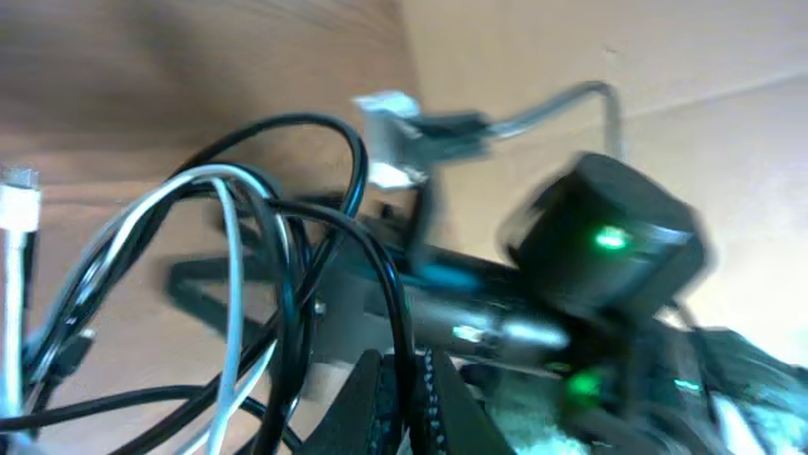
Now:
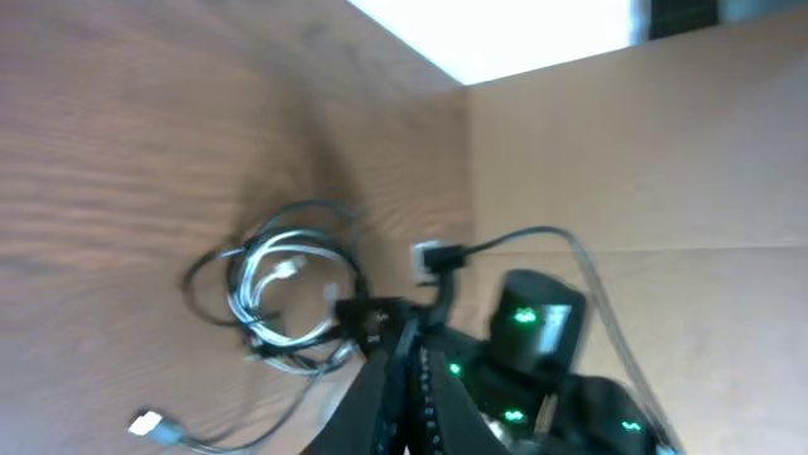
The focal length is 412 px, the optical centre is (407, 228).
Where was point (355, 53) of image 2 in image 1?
out of view
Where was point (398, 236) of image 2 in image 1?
[332, 160]
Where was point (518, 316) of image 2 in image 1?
moved
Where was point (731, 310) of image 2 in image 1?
[723, 168]
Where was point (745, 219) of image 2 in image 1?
[732, 59]
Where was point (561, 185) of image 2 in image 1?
[518, 65]
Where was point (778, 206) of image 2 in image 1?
[770, 34]
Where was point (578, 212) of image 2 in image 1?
[542, 94]
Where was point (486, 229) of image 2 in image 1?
hidden
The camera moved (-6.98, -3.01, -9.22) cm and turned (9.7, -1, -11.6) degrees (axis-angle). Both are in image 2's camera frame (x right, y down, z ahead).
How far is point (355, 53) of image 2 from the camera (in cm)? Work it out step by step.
Same point in image 1: out of view, so can't triangulate
Depth by eye ≈ 59.7 cm
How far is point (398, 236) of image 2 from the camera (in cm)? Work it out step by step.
Same point in image 1: (332, 160)
Lens distortion: small
With the camera's turn undone = (332, 160) rotated by (-9.7, 1, 11.6) degrees = (348, 217)
Parallax in x = 348 − 398 = -50 px
Pixels from centre = 348 − 407 = -59 px
Depth = (focal length × move right − pixels from centre × move ahead) / parallax = (412 × (-6.98) − (-59) × (-9.22)) / (-50) = (-2875.76 − 543.98) / (-50) = -3419.74 / (-50) = 68.4 cm
